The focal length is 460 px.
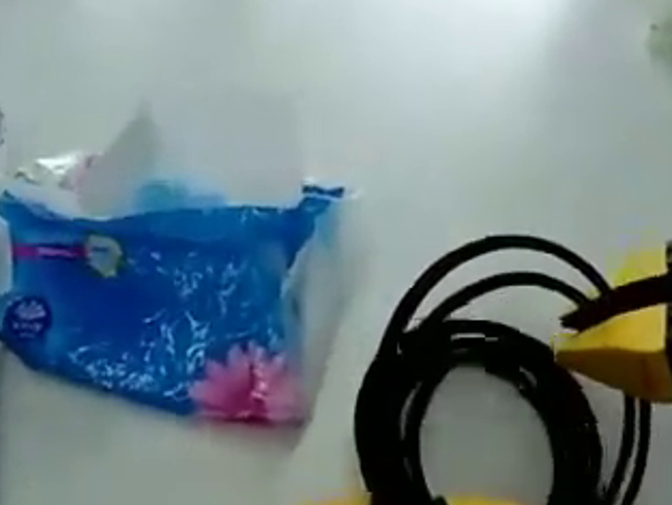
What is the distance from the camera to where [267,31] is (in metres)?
0.30

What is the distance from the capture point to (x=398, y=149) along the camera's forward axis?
0.24 metres

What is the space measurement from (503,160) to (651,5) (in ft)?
1.83

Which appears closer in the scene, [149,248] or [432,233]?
[149,248]

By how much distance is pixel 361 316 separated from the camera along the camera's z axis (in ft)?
0.59

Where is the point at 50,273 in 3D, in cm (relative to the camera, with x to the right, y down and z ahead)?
(-12.1, 0.7, 16.4)

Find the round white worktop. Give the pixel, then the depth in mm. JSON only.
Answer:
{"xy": [408, 39], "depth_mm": 309}

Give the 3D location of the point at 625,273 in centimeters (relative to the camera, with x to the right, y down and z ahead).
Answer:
(10.4, 0.7, 14.1)

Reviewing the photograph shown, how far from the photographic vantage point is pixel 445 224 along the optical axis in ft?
0.69

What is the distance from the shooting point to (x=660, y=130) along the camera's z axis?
0.28m

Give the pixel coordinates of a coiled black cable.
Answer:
(481,390)

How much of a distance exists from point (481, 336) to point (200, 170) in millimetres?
155

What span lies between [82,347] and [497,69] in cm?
30.3

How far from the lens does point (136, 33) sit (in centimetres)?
30.4

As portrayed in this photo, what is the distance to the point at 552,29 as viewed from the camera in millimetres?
358

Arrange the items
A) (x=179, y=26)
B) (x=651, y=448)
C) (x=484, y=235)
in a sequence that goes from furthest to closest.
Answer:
(x=179, y=26) > (x=484, y=235) > (x=651, y=448)

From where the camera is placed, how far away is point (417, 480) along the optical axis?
138mm

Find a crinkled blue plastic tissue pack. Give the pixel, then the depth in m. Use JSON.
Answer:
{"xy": [162, 319], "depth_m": 0.157}

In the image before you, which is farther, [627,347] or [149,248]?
[149,248]
